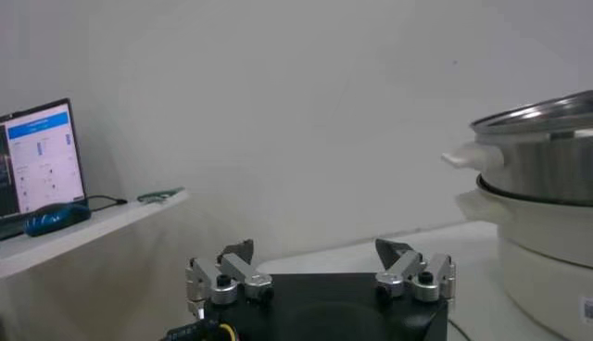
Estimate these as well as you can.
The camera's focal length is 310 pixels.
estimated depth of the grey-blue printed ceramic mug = no grey-blue printed ceramic mug visible
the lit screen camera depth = 700 millimetres
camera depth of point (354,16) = 618 millimetres
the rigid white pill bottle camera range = no rigid white pill bottle in this image
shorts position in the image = not in frame
